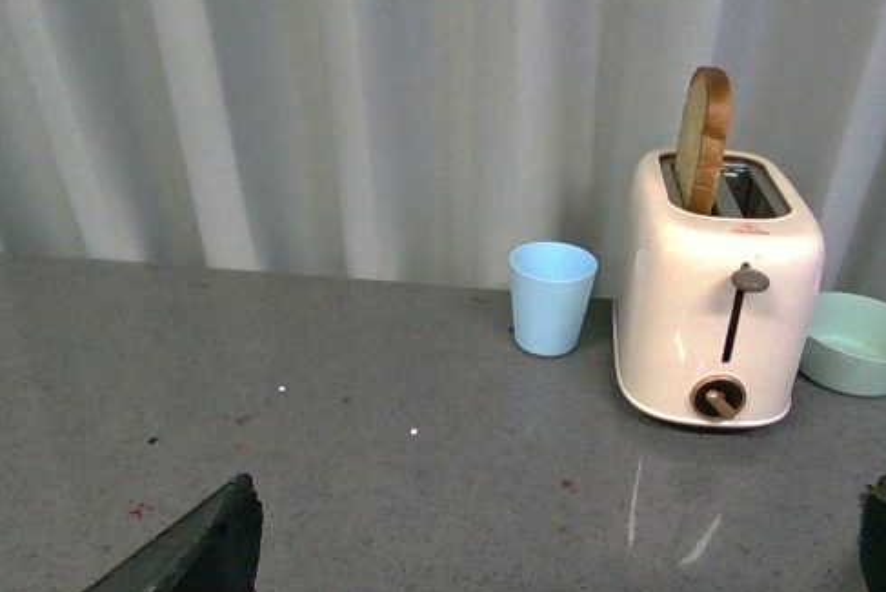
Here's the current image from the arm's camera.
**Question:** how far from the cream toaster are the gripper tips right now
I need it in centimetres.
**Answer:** 41.8cm

